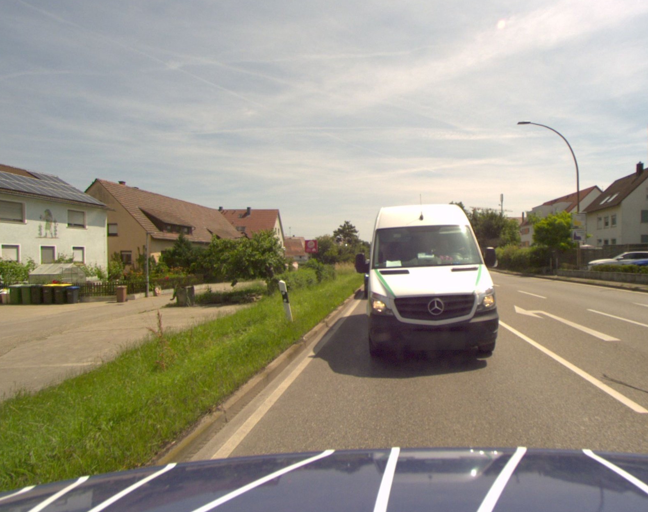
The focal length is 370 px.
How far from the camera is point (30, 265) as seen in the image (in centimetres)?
2834

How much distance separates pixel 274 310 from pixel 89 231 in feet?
89.1

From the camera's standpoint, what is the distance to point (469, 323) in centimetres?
472

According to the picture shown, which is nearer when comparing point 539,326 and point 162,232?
point 539,326

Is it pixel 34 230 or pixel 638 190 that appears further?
pixel 638 190

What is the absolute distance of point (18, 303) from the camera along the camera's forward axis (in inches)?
948

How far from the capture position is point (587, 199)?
56.0 m

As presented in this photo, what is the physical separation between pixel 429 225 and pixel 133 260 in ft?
134

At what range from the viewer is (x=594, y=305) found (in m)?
10.1

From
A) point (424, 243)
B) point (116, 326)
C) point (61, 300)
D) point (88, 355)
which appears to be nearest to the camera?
point (424, 243)

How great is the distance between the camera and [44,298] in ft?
77.9

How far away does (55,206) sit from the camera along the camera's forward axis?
31.2m

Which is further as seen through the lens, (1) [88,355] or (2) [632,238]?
(2) [632,238]

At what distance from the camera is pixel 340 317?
10.6 meters

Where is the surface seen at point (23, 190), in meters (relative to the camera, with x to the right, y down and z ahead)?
(-18.82, -4.20, 28.82)

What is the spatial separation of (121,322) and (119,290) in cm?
894

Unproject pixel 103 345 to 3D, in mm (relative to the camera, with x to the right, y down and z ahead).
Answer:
(-5651, 2422, 11363)

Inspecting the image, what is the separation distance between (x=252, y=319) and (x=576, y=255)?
24736 millimetres

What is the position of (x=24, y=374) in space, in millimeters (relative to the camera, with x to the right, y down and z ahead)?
(-5902, 2442, 8993)

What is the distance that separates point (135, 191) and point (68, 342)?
3774 cm

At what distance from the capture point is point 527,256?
27437 millimetres

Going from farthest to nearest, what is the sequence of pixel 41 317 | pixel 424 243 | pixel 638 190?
pixel 638 190 > pixel 41 317 > pixel 424 243

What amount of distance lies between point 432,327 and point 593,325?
5.32 m
